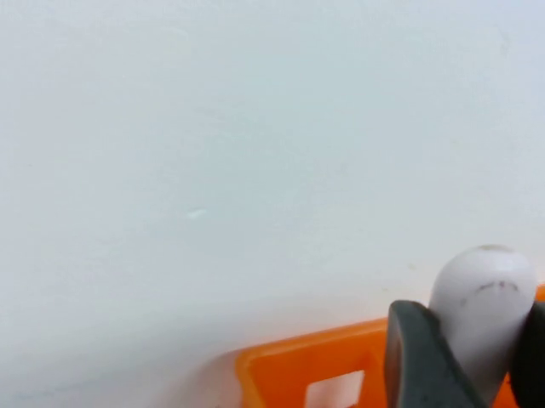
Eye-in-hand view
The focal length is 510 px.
Prompt: Estimate the distance between the camera and the spot at (454, 378). Report lengths in inches. Round it. Format: JSON
Response: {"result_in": 3}

Prompt: What's the range from the camera to the spot at (438, 329)? Report lengths in inches. Round it. Format: JSON
Response: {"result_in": 4}

Prompt: From the camera, how far is the spot at (419, 354)? Report lengths in inches. Round it. Format: JSON
Response: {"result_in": 3}

Prompt: what is distance of the spot at (437, 352) to the camera
Report lengths in inches. Round it. Format: JSON
Response: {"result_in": 3}

Prompt: Kindly provide the distance between the spot at (542, 53) and the spot at (454, 378). Report lengths in inches. Round it. Format: JSON
Response: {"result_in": 8}

Prompt: Which one is closer to the lens, the spot at (542, 53) or the spot at (439, 339), in this image? Format: JSON
Response: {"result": "spot at (439, 339)"}

Prompt: the depth at the spot at (427, 335)? Report lengths in inches. Round it. Format: JSON
Response: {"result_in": 4}

